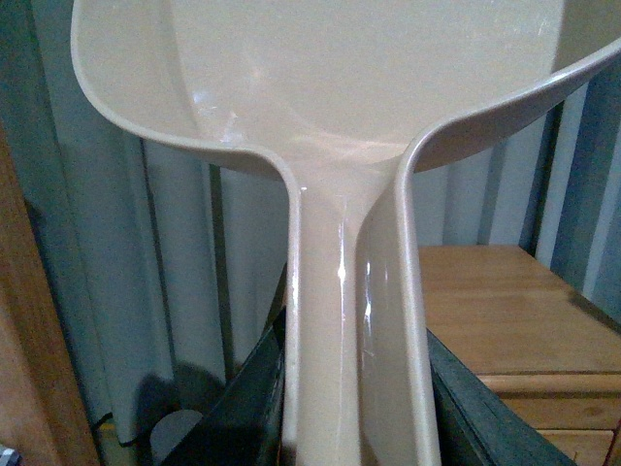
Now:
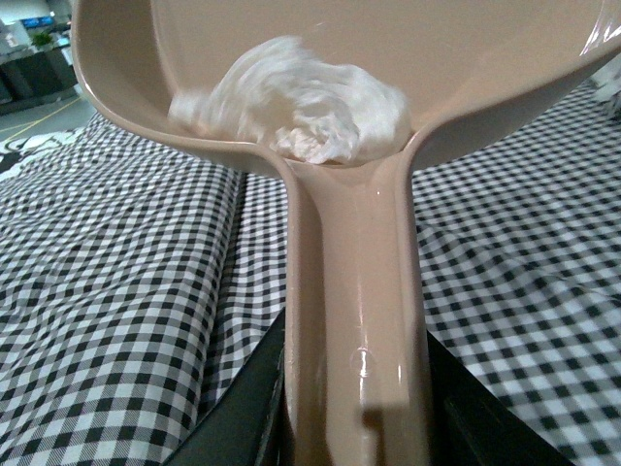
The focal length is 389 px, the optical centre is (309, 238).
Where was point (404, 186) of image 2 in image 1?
moved
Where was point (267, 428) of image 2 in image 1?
on the gripper
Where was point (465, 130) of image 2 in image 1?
on the gripper
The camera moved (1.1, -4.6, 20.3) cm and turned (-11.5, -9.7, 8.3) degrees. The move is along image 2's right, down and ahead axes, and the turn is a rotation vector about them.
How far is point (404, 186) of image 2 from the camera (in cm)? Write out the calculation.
Match in image 1: it moved, so can't triangulate
Depth ≈ 9.0 cm
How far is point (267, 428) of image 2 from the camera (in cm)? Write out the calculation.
Match in image 1: it moves with the camera, so can't triangulate
Depth ≈ 6.5 cm
